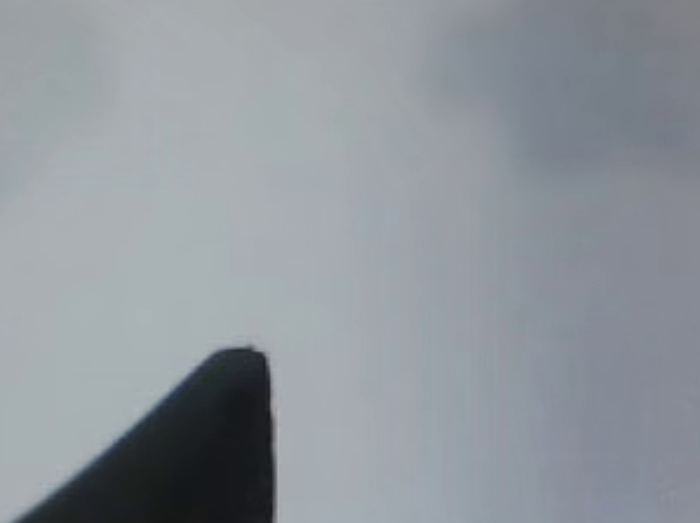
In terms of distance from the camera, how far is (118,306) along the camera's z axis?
0.999 feet

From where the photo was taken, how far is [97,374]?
304 mm

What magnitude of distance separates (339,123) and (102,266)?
0.069 metres

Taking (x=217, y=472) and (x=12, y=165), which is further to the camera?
(x=12, y=165)

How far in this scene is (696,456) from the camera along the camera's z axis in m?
0.311

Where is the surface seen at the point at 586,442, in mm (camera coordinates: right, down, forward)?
(63, 48, 310)

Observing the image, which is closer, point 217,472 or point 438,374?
point 217,472

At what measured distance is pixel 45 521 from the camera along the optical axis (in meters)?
0.091

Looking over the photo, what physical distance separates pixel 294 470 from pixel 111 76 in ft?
0.364

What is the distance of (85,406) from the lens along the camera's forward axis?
30.4 cm

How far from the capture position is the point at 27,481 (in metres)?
0.303

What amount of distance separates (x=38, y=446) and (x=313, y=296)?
0.074 meters

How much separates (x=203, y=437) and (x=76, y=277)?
0.210m

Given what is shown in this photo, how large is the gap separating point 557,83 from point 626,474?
107mm

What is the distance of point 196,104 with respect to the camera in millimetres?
306

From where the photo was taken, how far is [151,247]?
0.305m

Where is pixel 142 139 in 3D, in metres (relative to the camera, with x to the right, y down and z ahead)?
(-0.053, -0.032, 0.305)

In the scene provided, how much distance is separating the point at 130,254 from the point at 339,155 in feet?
0.190

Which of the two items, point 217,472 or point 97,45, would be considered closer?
point 217,472

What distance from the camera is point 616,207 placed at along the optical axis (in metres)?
0.311

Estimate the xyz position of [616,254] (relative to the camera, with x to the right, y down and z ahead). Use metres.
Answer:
(0.072, -0.001, 0.311)
